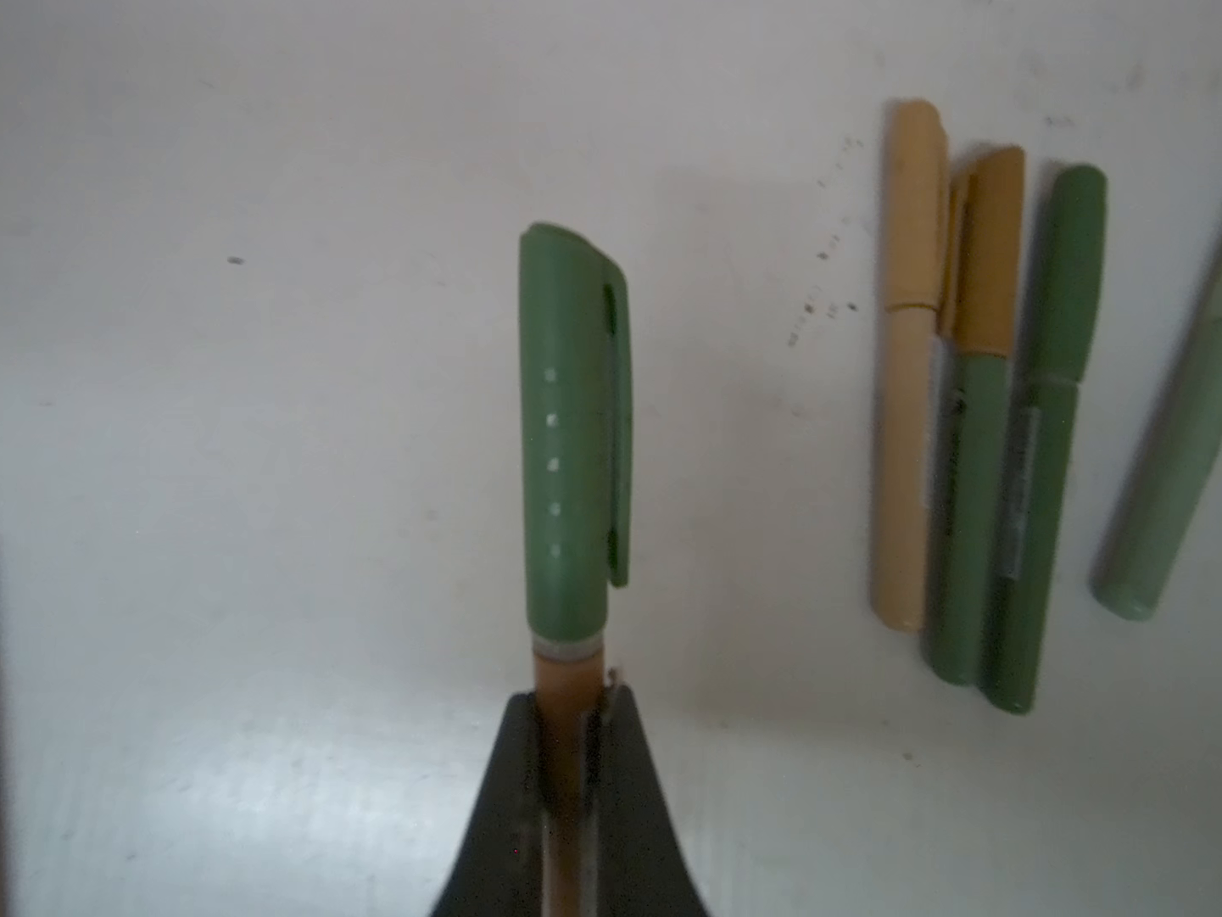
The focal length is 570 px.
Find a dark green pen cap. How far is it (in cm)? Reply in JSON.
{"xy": [1074, 214], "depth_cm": 15.6}
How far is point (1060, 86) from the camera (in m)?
0.175
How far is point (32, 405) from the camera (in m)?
0.169
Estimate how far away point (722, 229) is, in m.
0.171
